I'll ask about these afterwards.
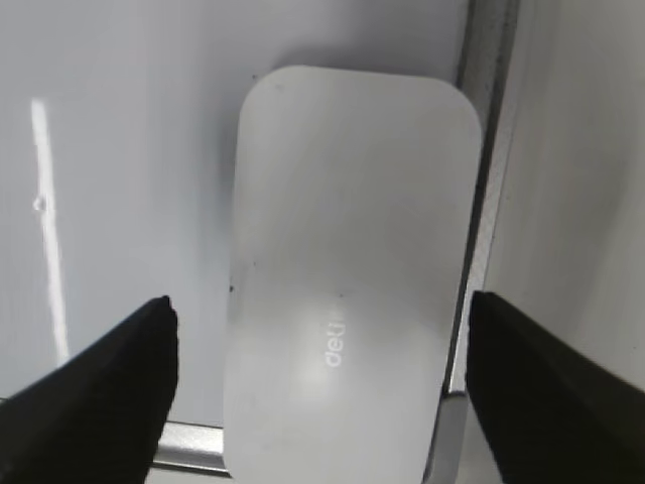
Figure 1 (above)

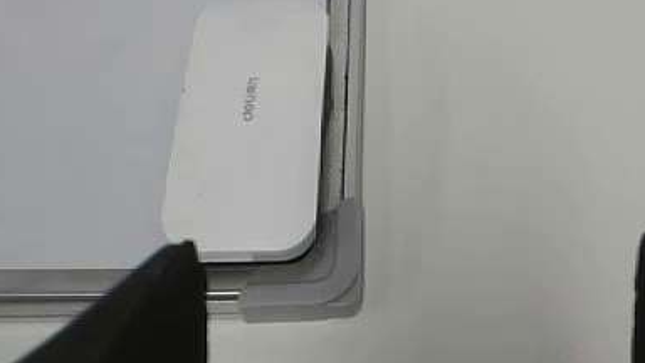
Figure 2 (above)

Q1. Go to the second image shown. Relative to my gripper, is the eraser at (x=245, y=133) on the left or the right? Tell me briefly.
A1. Left.

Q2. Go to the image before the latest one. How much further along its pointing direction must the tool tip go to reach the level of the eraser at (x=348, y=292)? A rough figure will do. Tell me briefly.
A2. Close to 18 mm.

